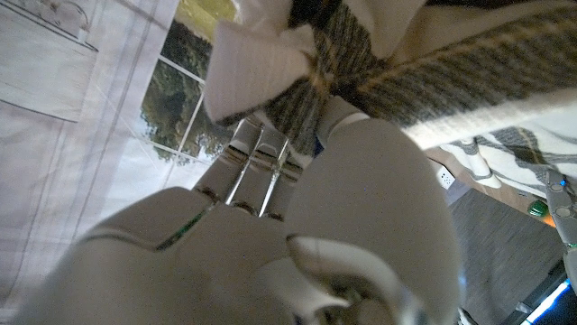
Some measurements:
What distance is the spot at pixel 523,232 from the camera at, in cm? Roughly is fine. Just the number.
121

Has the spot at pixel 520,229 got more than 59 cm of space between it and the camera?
yep

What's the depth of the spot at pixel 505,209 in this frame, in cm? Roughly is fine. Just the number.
128

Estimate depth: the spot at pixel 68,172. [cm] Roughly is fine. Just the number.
32

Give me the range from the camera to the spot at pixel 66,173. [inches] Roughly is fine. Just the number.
13

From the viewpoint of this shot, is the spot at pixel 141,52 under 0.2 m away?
nope

